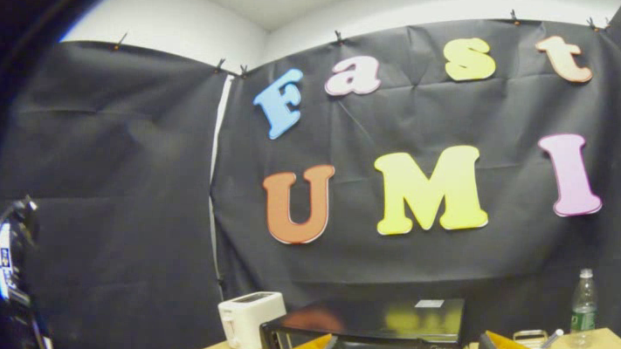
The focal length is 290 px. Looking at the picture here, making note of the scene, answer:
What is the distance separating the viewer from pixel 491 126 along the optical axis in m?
0.808

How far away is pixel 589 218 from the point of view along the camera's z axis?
49.0cm

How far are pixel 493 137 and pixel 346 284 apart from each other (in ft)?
2.512

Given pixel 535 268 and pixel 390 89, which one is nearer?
pixel 535 268

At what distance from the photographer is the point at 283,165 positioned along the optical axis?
4.005 ft

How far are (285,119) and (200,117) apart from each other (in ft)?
1.629

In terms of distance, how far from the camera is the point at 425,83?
3.295ft

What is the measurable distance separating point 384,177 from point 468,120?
38.1 centimetres

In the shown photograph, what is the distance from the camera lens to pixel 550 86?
703mm

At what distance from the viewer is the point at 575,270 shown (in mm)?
469

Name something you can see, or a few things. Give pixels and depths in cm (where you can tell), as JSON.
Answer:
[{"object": "wire holder", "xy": [534, 337]}, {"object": "bottle", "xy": [583, 311], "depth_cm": 29.7}]

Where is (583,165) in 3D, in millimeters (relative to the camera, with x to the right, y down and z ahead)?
(790, -87, 550)

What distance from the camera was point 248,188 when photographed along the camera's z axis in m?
1.280

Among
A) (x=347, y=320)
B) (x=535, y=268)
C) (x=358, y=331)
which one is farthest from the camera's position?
(x=535, y=268)

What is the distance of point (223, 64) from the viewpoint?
168.9cm

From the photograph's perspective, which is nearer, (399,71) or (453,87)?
(453,87)

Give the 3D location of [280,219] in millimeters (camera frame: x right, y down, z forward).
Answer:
(-123, 197, 1119)

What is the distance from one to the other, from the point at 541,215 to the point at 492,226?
161mm
